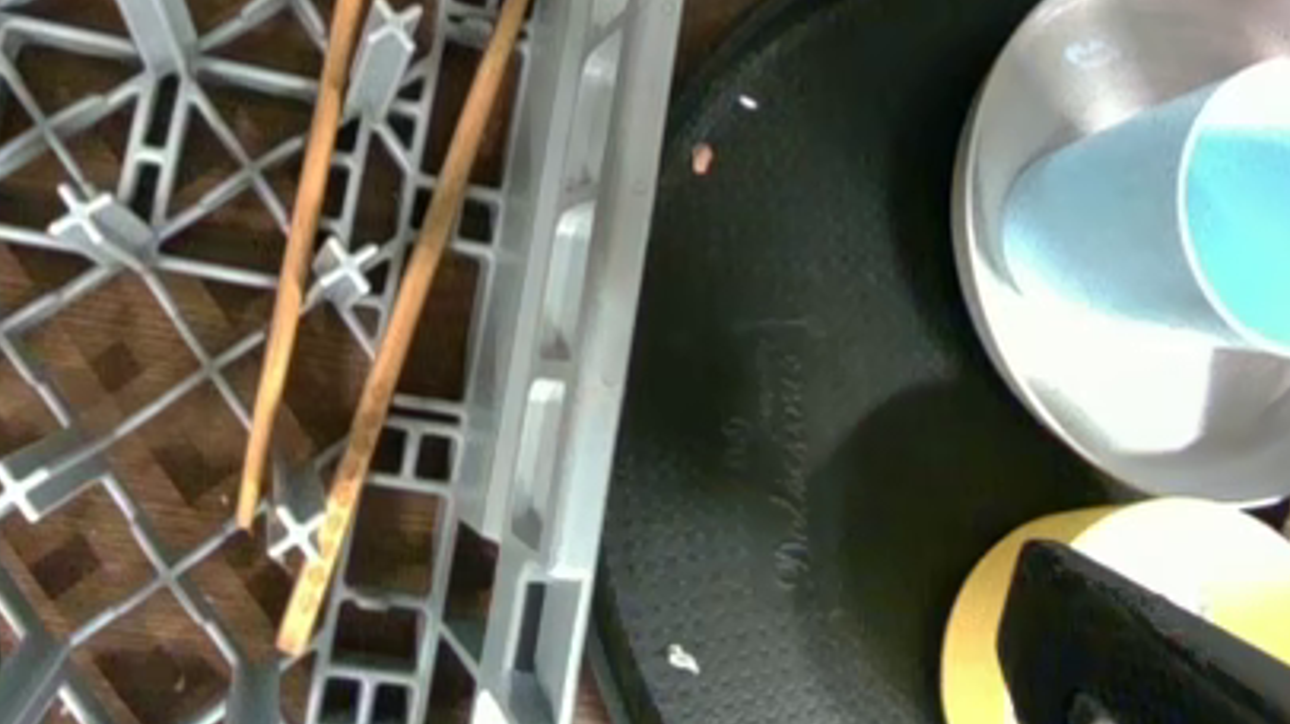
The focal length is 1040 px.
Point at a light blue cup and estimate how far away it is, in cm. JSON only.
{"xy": [1218, 220], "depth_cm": 31.8}
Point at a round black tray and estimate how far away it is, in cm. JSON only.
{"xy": [837, 458], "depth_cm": 32.4}
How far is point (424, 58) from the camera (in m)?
0.303
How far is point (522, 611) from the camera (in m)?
0.220
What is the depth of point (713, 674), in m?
0.307
